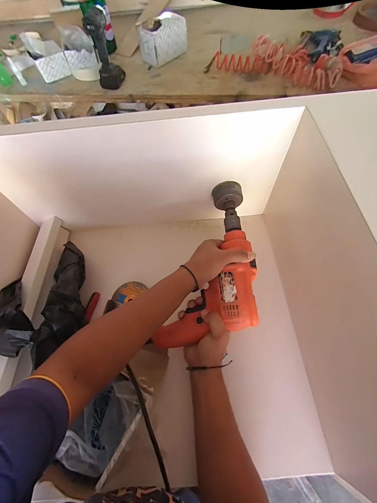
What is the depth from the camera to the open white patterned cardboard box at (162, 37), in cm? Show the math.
Edges: (162, 12), (162, 66)
Actual size across the view ≈ 23.6 cm
Apparent size = 66 − 12 = 54 px
Focal length ≈ 230 px
Distance = focal length × actual size ÷ apparent size = 230 × 23.6 ÷ 54 = 100.5 cm
